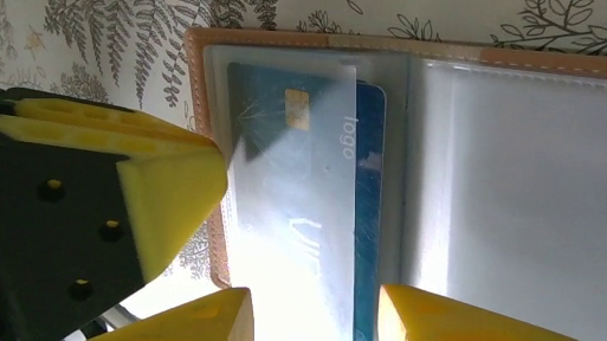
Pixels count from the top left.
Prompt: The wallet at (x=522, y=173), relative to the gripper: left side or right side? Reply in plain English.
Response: In this image, the wallet at (x=522, y=173) sits on the gripper's right.

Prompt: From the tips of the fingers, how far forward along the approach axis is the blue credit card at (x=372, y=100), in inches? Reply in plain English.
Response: Moving straight along its axis, the tool tip reaches the level of the blue credit card at (x=372, y=100) after 1.4 in.

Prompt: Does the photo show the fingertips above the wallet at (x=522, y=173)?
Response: No.

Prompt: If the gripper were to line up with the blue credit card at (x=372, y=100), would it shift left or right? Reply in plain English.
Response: To grasp the blue credit card at (x=372, y=100), the jaws have to slide right.

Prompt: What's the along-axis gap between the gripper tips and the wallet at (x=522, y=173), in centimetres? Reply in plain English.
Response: To be level with the wallet at (x=522, y=173), the gripper must still advance 2.1 cm.

